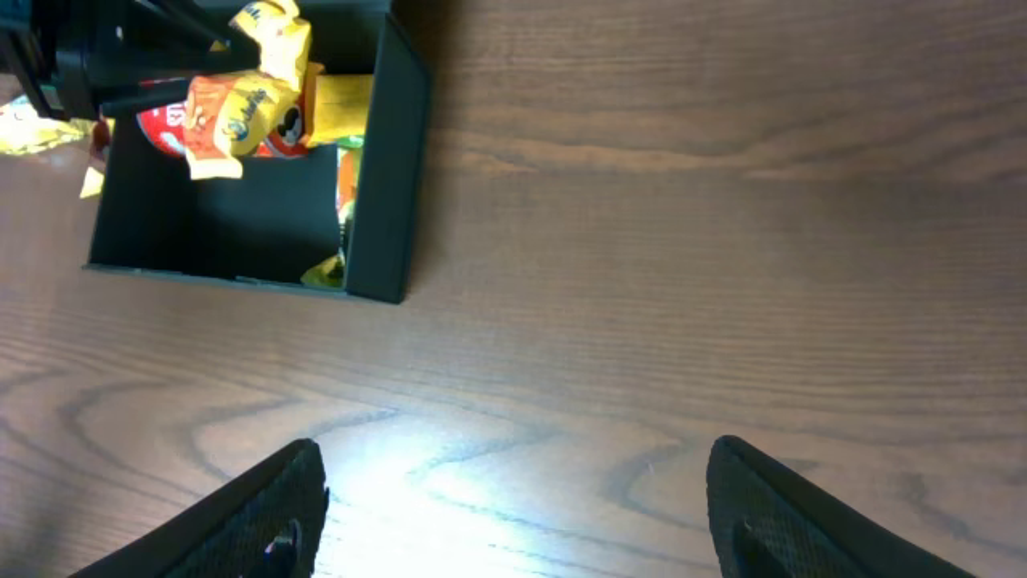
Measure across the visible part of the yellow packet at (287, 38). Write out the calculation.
Actual span: about 3.2 cm
Edge pixels: (261, 56), (308, 25)
Apparent span = sqrt((308 - 261)^2 + (56 - 25)^2) = 56 px
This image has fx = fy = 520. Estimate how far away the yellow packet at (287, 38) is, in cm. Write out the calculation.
Distance from the camera = focal length * actual span / apparent span = 520 * 3.2 / 56 = 29.7 cm
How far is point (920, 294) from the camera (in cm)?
31.8
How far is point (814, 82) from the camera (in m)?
0.346
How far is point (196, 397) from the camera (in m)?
0.407
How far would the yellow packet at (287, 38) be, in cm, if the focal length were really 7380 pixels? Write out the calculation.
Distance from the camera = focal length * actual span / apparent span = 7380 * 3.2 / 56 = 421.7 cm
